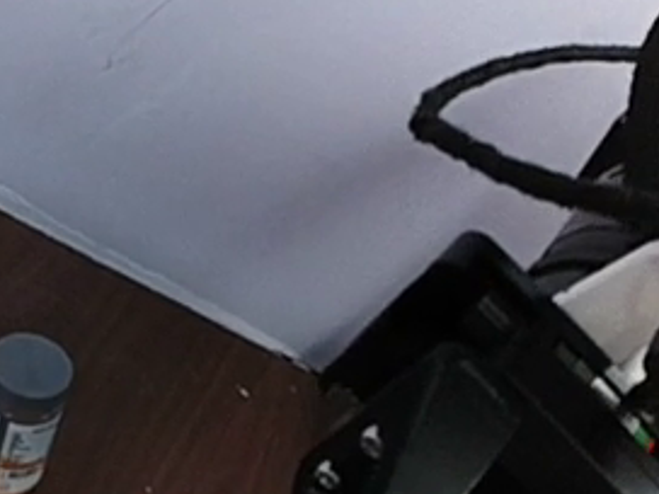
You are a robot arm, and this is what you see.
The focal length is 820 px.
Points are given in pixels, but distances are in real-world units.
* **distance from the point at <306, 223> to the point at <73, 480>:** 0.321 m
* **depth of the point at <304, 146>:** 0.707 m
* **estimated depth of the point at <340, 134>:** 0.697 m
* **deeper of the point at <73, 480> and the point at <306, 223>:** The point at <306, 223>
